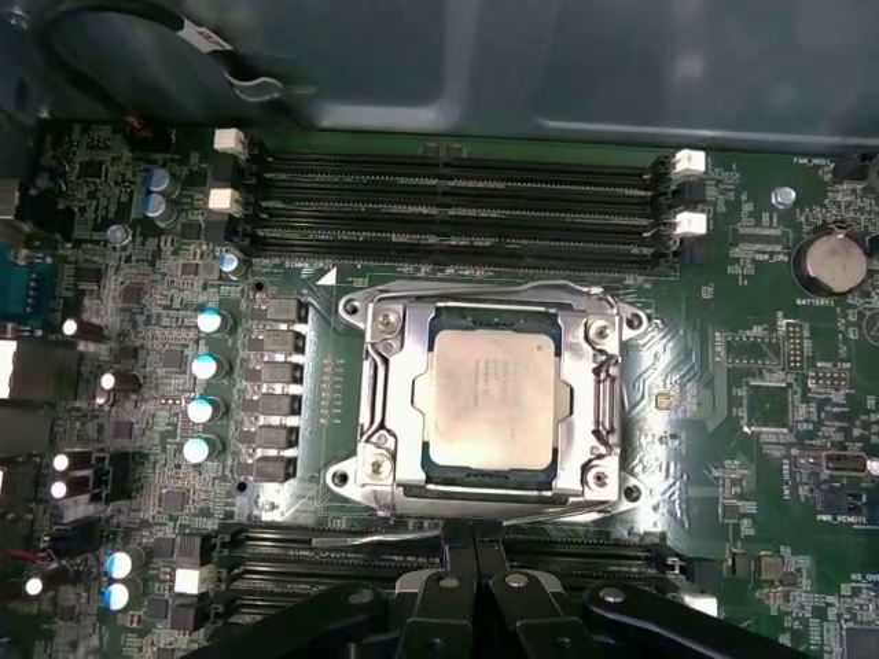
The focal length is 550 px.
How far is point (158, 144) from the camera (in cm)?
19.0
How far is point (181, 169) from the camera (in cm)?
18.9
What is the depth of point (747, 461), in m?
0.18
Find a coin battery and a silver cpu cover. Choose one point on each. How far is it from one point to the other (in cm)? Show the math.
Coin battery: at (834, 260), depth ≈ 17.9 cm
Silver cpu cover: at (382, 391), depth ≈ 17.5 cm
Offset in the image plane ≈ 15.5 cm
Depth offset = 17.9 − 17.5 = 0.4 cm
Straight-line distance = √(offset in the image plane² + depth offset²) = √(15.5² + 0.4²) = 15.5 cm
